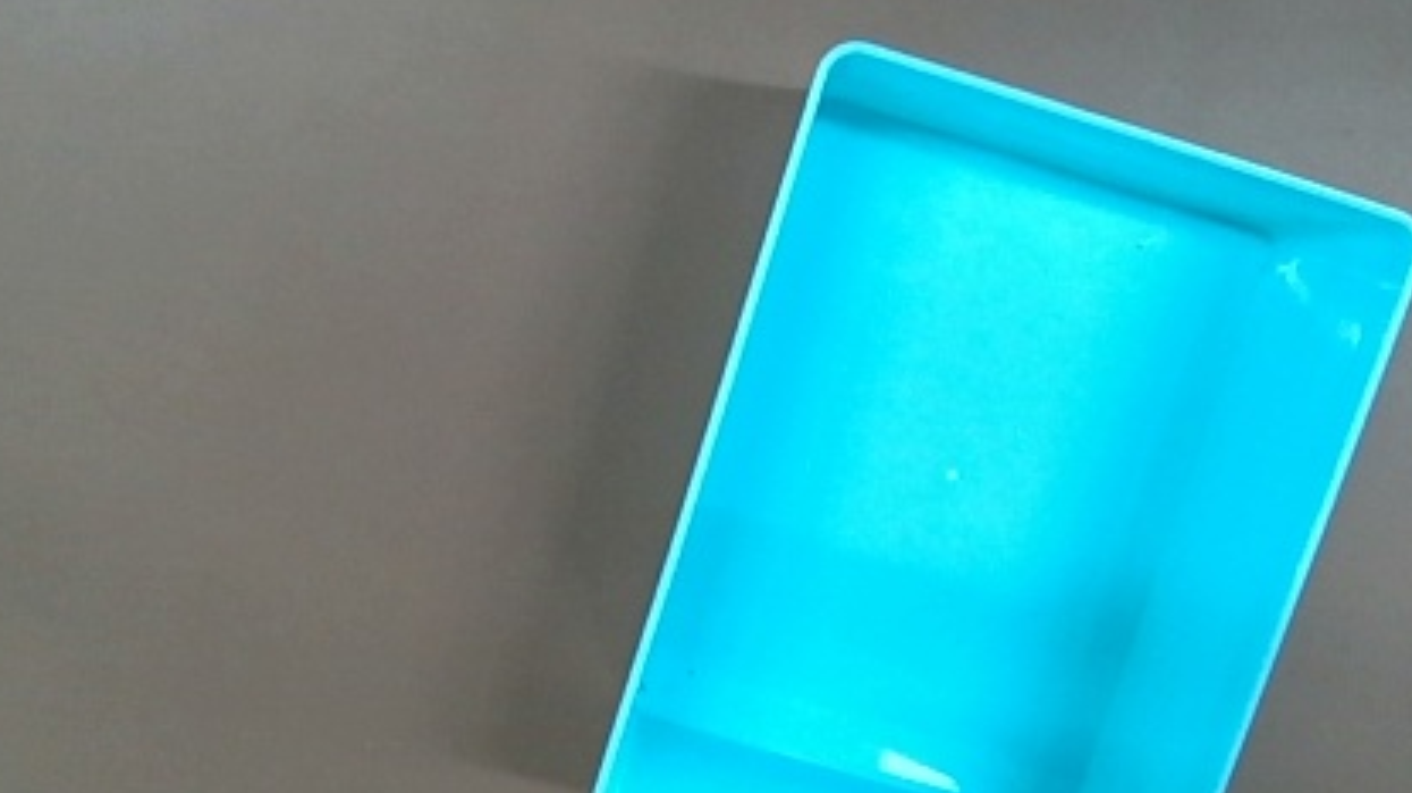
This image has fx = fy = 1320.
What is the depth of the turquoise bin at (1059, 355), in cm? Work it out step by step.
Real size ≈ 24.9 cm
Edges: (710, 427), (1291, 608)
Apparent size = √((1291 − 710)² + (608 − 427)²) = 609 px
Depth = focal length × real size / apparent size = 1320 × 24.9 / 609 = 54.0 cm
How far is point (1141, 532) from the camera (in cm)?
60.6
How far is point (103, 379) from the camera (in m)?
0.598
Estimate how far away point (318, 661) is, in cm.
61.6
